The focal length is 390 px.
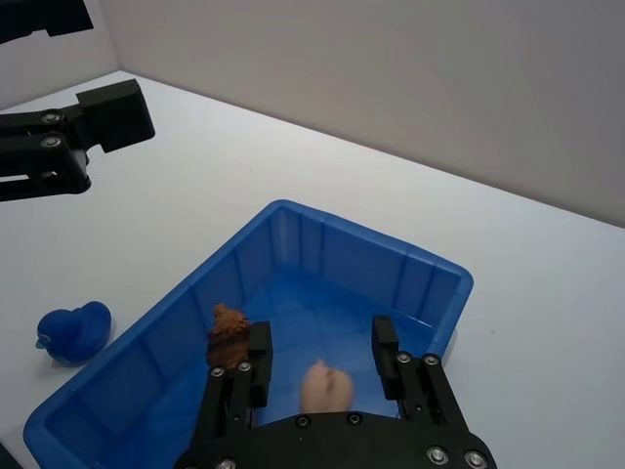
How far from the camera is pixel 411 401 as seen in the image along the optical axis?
0.130 meters

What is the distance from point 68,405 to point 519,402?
0.302 m

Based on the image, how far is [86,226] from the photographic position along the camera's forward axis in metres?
0.429

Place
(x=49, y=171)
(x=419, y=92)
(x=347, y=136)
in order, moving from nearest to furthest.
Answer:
1. (x=49, y=171)
2. (x=419, y=92)
3. (x=347, y=136)

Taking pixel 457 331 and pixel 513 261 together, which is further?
pixel 513 261

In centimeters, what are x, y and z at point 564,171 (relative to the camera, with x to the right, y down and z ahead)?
(28.3, -7.1, 42.4)

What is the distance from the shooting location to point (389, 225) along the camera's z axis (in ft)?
1.400

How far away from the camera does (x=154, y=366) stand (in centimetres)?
26.4

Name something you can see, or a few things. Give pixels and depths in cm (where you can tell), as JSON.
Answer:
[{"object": "box", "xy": [430, 261], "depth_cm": 28.7}, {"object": "lion", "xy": [229, 333], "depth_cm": 24.6}, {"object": "pink doll", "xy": [326, 388]}]

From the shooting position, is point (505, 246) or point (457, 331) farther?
point (505, 246)

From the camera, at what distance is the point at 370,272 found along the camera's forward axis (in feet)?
1.062

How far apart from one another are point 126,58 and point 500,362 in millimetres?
820

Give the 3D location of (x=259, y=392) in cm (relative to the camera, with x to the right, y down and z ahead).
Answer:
(-1.9, 5.8, 14.0)

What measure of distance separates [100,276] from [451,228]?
1.212ft

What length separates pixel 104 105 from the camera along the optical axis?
4.70 inches

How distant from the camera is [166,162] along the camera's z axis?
519mm

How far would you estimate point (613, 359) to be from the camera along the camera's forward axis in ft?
1.010

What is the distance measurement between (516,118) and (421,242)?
17.7 centimetres
